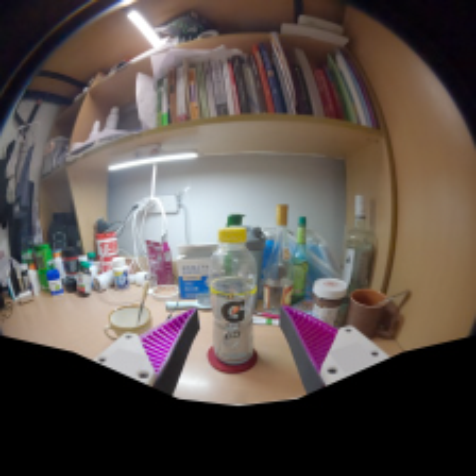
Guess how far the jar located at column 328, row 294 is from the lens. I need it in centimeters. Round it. around 34 centimeters
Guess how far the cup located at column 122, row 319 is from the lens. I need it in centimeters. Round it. around 31 centimeters
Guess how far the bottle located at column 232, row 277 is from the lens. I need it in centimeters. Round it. around 24 centimeters
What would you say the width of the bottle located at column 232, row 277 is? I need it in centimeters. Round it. around 6 centimeters
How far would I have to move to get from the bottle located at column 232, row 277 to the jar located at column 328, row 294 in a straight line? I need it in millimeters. around 231 millimeters
